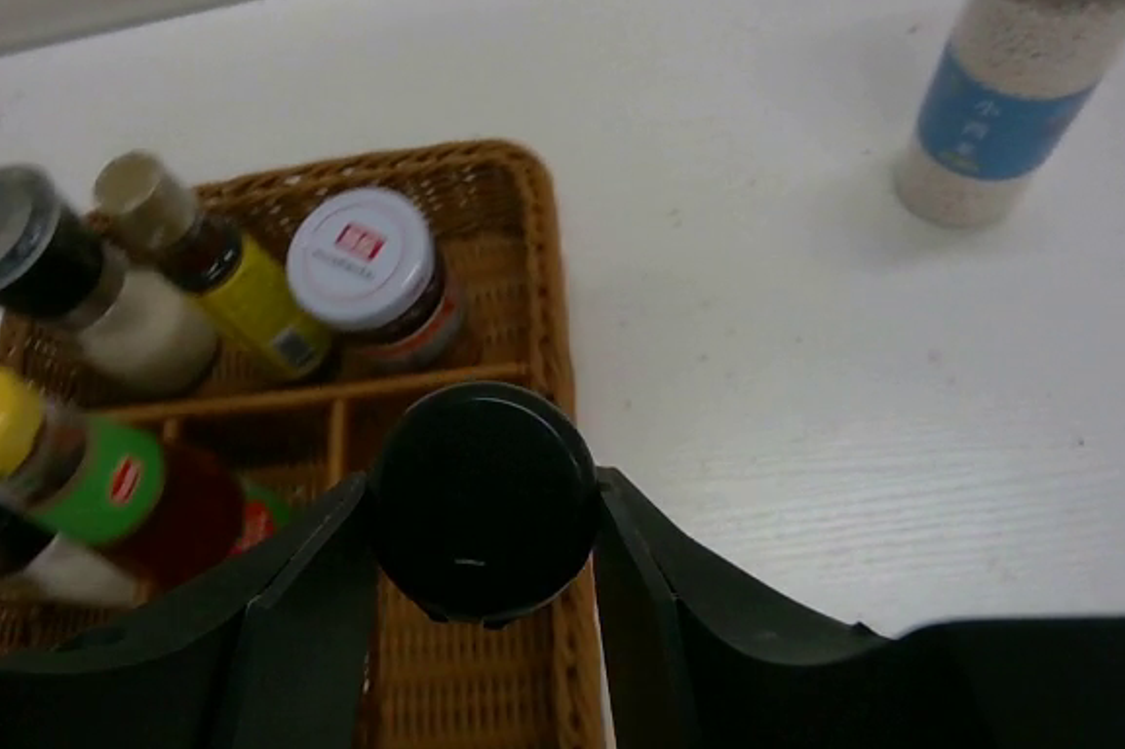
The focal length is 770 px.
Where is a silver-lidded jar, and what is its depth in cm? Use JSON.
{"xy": [1042, 30], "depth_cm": 27.0}
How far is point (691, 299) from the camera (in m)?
0.390
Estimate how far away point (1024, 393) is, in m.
0.340
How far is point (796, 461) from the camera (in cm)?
34.8
